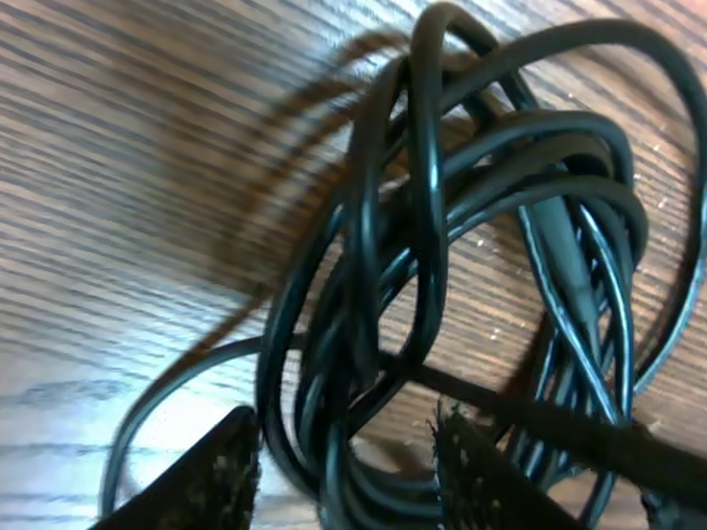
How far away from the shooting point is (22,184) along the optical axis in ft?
0.34

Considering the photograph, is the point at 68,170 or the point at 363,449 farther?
the point at 363,449

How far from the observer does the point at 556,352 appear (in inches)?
5.46

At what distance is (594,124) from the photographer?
4.16 inches

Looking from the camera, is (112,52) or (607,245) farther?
(607,245)

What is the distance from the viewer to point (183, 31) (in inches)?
3.98

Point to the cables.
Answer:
(436,192)

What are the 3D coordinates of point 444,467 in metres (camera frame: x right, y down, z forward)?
(0.017, 0.038, 0.089)

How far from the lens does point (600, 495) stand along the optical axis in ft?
0.51

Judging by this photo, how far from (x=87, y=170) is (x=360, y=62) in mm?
66

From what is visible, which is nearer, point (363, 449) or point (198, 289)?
point (198, 289)

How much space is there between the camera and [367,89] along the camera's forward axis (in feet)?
0.37

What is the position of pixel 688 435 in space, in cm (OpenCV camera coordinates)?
(11.9, 6.0, 16.7)

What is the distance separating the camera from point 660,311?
14.8 cm

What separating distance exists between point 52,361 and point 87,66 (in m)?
0.07

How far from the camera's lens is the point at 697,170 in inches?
5.30

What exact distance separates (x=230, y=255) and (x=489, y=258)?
0.07 metres
